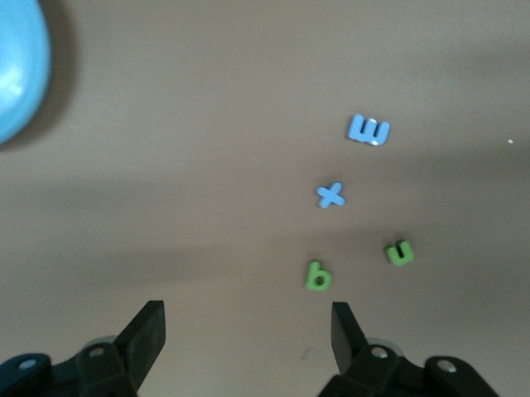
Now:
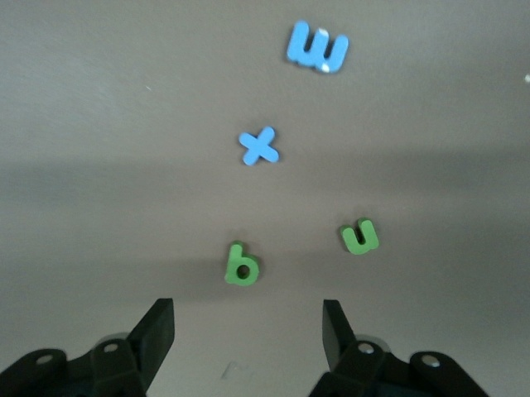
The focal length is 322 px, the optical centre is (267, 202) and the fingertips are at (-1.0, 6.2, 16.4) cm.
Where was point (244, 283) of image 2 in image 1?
[320, 289]
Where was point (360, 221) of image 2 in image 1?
[400, 242]
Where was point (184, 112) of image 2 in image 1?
[278, 173]
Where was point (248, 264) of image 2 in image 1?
[323, 275]
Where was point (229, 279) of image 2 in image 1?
[309, 286]
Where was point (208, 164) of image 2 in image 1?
[295, 208]
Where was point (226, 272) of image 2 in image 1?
[306, 281]
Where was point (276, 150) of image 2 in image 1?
[342, 197]
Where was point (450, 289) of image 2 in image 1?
[466, 290]
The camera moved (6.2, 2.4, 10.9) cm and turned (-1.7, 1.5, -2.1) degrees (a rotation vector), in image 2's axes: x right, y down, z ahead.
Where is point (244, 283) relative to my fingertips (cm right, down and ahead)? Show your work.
Same point in image 1: (320, 289)
Lens distortion: small
Without the rotation = (320, 289) rotated by (1.7, -1.5, 2.1) degrees = (308, 280)
Shift in x = 308 - 244 = 64 px
Pixels from centre = 308 - 267 = 41 px
Depth = (focal length * move right - pixels from centre * move ahead) / shift = (322 * 6.2 - 41 * 10.9) / 64 = (1996.4 - 446.9) / 64 = 1549.5 / 64 = 24.2 cm
Right of the camera = (x - centre x) * depth / focal length = (244 - 267) * 24.2 / 322 = -1.7 cm
Down from the camera = (y - centre y) * depth / focal length = (283 - 202) * 24.2 / 322 = 6.1 cm
From the fingertips = (right, down, depth) - fingertips = (-1.7, 6.1, 24.2) - (-1.0, 6.2, 16.4) = (-0.7, -0.1, 7.8) cm
Would closing now pinch that exact spot? no
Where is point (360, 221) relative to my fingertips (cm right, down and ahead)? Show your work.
Same point in image 1: (400, 242)
Lens distortion: small
Without the rotation = (400, 242) rotated by (1.7, -1.5, 2.1) degrees = (388, 237)
Shift in x = 388 - 360 = 28 px
Pixels from centre = 388 - 267 = 121 px
Depth = (focal length * move right - pixels from centre * move ahead) / shift = (322 * 6.2 - 121 * 10.9) / 28 = (1996.4 - 1318.9) / 28 = 677.5 / 28 = 24.2 cm
Right of the camera = (x - centre x) * depth / focal length = (360 - 267) * 24.2 / 322 = 7.0 cm
Down from the camera = (y - centre y) * depth / focal length = (221 - 202) * 24.2 / 322 = 1.4 cm
From the fingertips = (right, down, depth) - fingertips = (7.0, 1.4, 24.2) - (-1.0, 6.2, 16.4) = (8.0, -4.8, 7.8) cm
Would closing now pinch that exact spot? no
